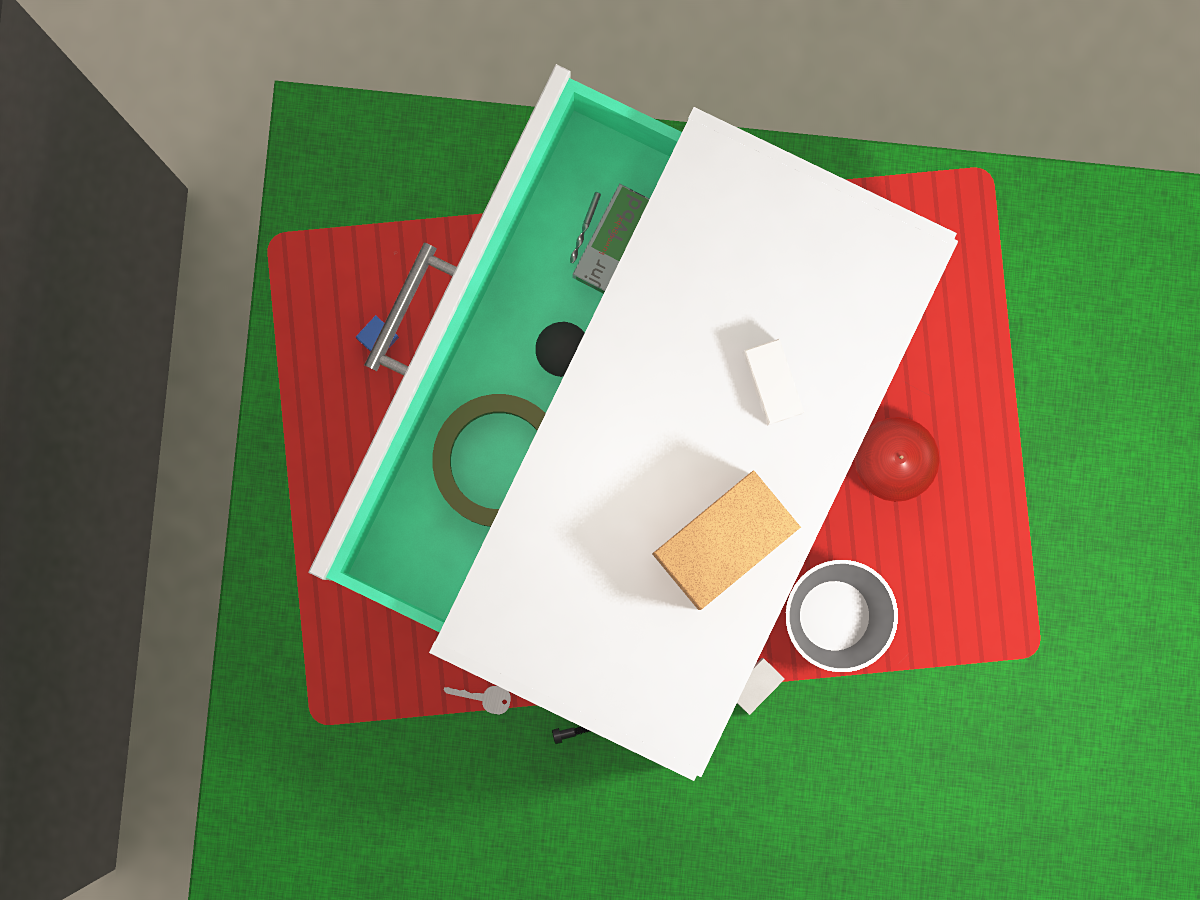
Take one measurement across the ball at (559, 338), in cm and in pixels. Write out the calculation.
Real size ≈ 4.1 cm
Opposite edges: (544, 369), (568, 322)
Apparent size = √((568 - 544)² + (369 - 322)²) = 53 px
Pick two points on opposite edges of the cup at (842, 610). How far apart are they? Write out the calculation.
Real size ≈ 8.9 cm
Opposite edges: (842, 560), (842, 671)
Apparent size = 671 - 560 = 111 px
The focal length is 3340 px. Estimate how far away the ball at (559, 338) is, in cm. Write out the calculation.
Distance from the camera = focal length · real size / apparent size = 3340 · 4.1 / 53 = 258.4 cm
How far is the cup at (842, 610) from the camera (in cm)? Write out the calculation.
Distance from the camera = focal length · real size / apparent size = 3340 · 8.9 / 111 = 267.8 cm
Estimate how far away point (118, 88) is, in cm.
372.1
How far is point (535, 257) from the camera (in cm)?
262.2
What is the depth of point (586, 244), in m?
2.623
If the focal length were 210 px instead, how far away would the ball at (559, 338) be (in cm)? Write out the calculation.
Distance from the camera = focal length · real size / apparent size = 210 · 4.1 / 53 = 16.2 cm
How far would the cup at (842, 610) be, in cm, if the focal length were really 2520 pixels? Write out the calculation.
Distance from the camera = focal length · real size / apparent size = 2520 · 8.9 / 111 = 202.1 cm
